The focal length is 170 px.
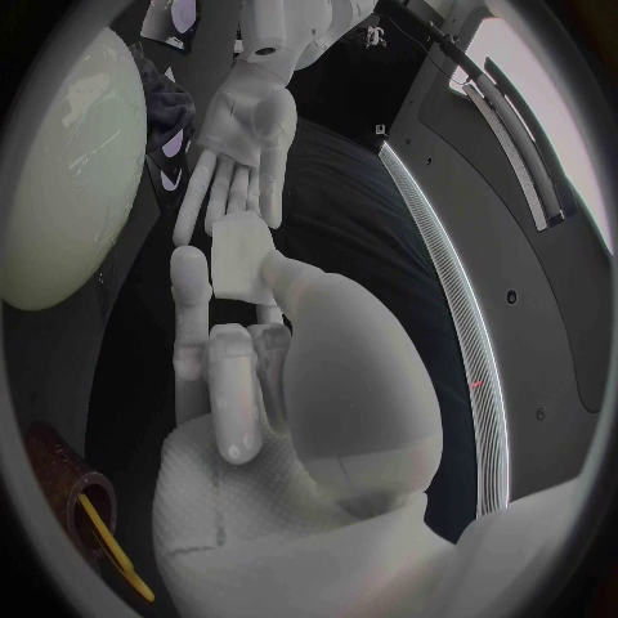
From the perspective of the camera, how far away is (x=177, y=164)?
259 millimetres

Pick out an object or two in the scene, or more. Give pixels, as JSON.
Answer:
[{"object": "dark red cup", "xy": [58, 465]}, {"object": "mask", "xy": [240, 252]}, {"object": "balloon", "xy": [65, 155]}]

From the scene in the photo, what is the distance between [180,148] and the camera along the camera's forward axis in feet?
0.820

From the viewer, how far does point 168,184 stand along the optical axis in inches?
10.19
